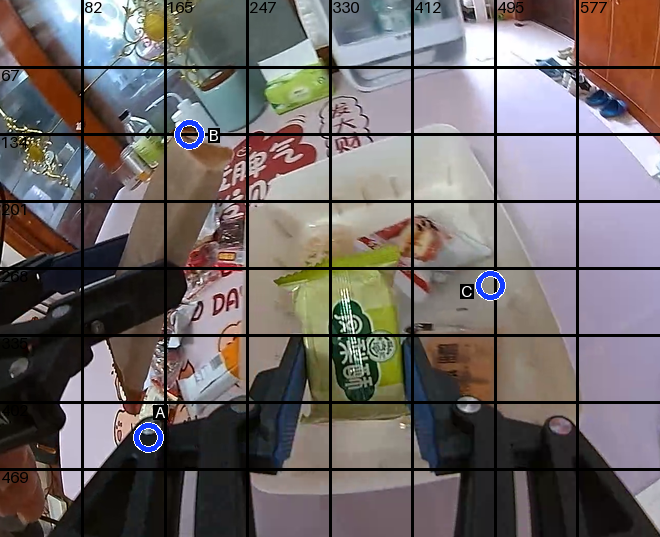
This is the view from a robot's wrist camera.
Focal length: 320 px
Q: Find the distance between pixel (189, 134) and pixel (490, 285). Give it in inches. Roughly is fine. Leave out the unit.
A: 11
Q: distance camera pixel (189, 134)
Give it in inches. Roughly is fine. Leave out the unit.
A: 5
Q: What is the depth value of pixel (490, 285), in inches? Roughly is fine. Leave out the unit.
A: 11
